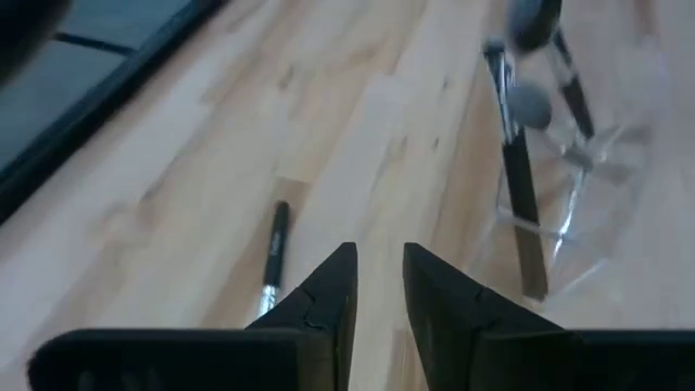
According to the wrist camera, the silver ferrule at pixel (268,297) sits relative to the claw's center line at 8.8cm down.
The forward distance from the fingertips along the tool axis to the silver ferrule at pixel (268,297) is 10.4cm.
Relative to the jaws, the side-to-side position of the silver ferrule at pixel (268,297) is 6.5cm to the left.
